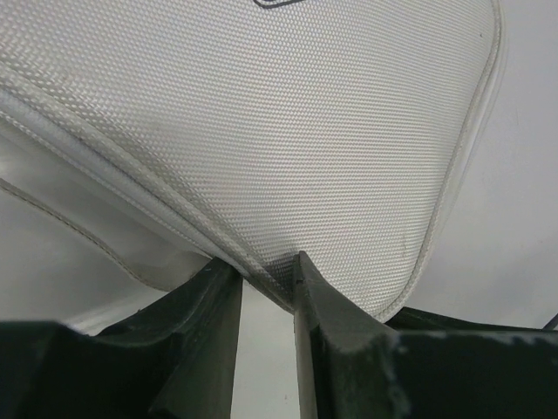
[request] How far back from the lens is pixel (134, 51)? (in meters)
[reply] Around 0.118 m.
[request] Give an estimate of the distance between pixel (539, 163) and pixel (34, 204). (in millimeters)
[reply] Around 585 mm.
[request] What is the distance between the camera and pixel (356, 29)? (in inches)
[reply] Around 6.6 in.
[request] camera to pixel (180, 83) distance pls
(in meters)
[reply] Around 0.126 m.
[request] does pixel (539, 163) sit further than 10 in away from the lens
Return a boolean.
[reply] True
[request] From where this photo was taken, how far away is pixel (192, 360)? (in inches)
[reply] Around 2.9 in.
